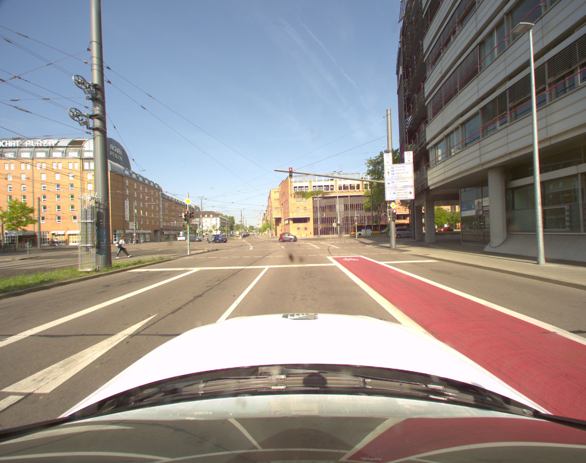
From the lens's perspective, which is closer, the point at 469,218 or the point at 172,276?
the point at 172,276

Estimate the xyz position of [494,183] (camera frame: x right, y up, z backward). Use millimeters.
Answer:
(9747, 2269, -10847)

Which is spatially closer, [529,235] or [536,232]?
[536,232]

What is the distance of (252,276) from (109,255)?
6.48 m

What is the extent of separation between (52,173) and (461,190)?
86.8 meters

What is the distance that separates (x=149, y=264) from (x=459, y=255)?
15.4 meters

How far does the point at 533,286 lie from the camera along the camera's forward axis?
5671 mm

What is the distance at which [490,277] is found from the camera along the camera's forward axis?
664 centimetres

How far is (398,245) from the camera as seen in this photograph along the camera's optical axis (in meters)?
20.3

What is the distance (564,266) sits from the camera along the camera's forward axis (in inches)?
286

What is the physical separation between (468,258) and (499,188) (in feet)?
12.6

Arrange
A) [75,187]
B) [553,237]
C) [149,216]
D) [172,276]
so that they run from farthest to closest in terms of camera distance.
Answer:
[149,216]
[75,187]
[553,237]
[172,276]

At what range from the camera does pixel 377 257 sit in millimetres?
12092

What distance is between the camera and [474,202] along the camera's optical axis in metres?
14.8

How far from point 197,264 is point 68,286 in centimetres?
453

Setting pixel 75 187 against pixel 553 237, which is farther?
pixel 75 187

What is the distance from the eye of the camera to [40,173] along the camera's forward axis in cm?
5686

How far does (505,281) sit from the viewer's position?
6.19m

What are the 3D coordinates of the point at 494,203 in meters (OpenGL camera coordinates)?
(9.77, 1.30, -10.83)

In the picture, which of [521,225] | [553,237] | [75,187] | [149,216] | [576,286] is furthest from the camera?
[149,216]

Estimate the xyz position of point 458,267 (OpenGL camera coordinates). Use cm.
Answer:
(629, -145, -856)

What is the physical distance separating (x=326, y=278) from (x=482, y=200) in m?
13.3

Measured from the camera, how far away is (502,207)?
420 inches
